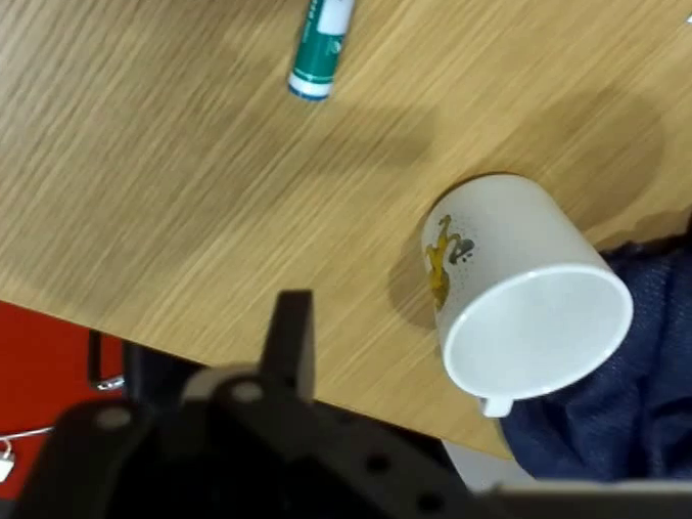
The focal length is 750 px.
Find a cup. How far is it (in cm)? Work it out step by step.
Location: (533, 299)
Endpoints: (434, 208), (577, 379)
Span in the image = √((577 - 434)² + (379 - 208)²) = 223 px
Real span ≈ 11.3 cm
Distance from the camera = focal length × real span / span in the image = 750 × 11.3 / 223 = 38.0 cm
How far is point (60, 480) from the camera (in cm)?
9.4
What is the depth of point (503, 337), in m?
0.382
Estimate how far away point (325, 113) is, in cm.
36.0
